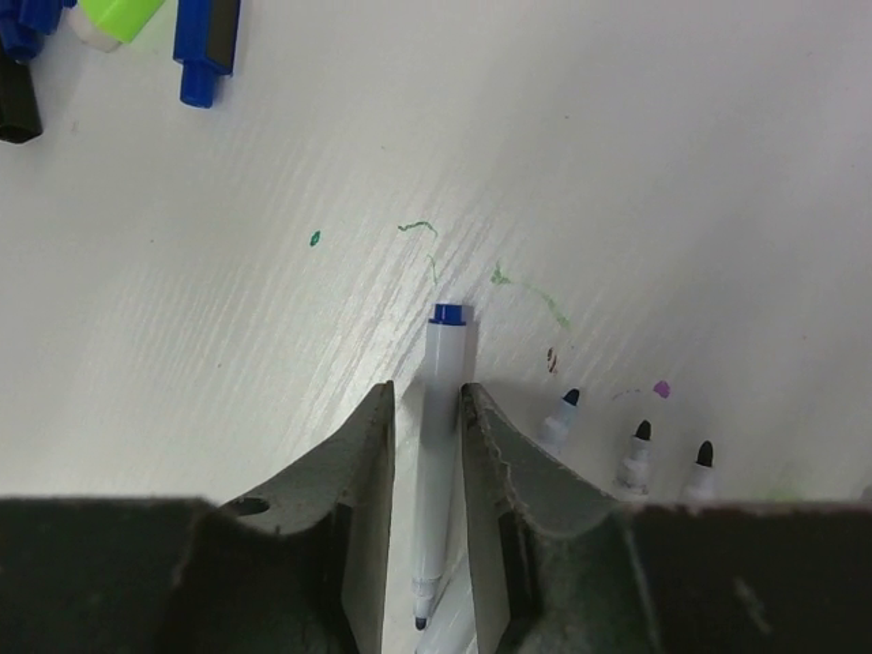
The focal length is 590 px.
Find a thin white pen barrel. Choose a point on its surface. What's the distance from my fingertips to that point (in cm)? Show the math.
Where the fingertips would meet: at (427, 395), depth: about 15.0 cm
Thin white pen barrel: at (443, 371), depth: about 15.5 cm
Forward = object depth - fingertip depth = 15.5 - 15.0 = 0.5 cm
Right of the fingertips: about 0.4 cm
Down from the fingertips: about -0.6 cm
Distance = sqrt(forward^2 + right^2 + down^2) = sqrt(0.5^2 + 0.4^2 + (-0.6)^2) = 0.9 cm
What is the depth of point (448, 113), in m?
0.15
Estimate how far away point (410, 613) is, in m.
0.16
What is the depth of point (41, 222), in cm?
19.8
